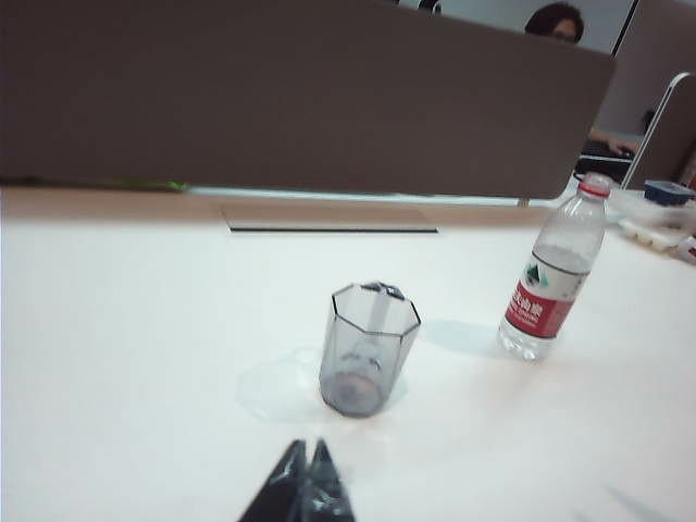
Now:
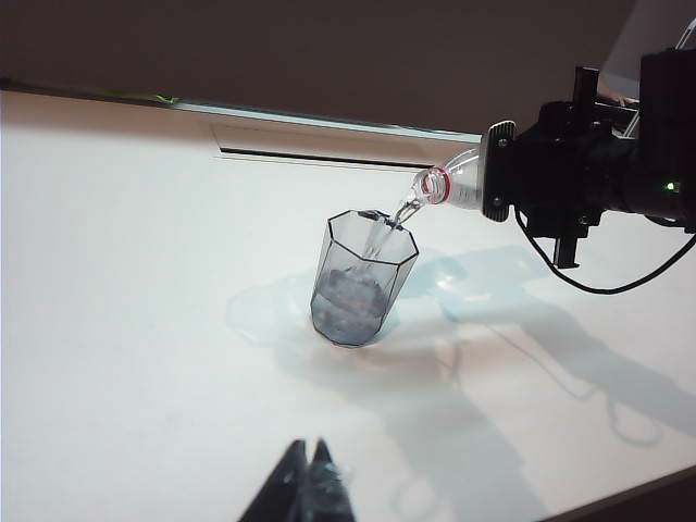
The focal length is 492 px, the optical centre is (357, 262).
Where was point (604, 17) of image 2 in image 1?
[587, 82]
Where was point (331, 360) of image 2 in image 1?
[341, 433]
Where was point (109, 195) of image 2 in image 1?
[127, 280]
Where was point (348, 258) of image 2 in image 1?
[352, 332]
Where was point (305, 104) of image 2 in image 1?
[309, 181]
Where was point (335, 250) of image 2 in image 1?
[339, 325]
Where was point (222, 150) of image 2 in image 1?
[232, 230]
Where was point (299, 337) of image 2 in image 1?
[309, 411]
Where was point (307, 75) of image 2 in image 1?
[310, 155]
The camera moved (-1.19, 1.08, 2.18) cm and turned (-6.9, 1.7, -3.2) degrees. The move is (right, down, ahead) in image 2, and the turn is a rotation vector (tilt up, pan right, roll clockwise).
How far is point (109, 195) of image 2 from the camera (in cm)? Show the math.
Same point in image 1: (127, 280)
Lens distortion: small
With the camera's turn undone = (127, 280) rotated by (6.9, -1.7, 3.2) degrees = (109, 207)
Parallax in y = 207 - 195 = 12 px
Pixels from centre = 207 - 262 = -55 px
Depth = (focal length * move down - pixels from centre * move ahead) / parallax = (492 * 1.08 - (-55) * 2.18) / 12 = (531.36 - (-119.9)) / 12 = 651.26 / 12 = 54.3 cm
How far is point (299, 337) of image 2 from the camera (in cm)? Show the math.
Same point in image 1: (309, 411)
Lens distortion: small
With the camera's turn undone = (309, 411) rotated by (6.9, -1.7, 3.2) degrees = (289, 346)
Parallax in x = 289 - 299 = -10 px
Pixels from centre = 289 - 357 = -68 px
Depth = (focal length * move right - pixels from centre * move ahead) / parallax = (492 * (-1.19) - (-68) * 2.18) / (-10) = (-585.48 - (-148.24)) / (-10) = -437.24 / (-10) = 43.7 cm
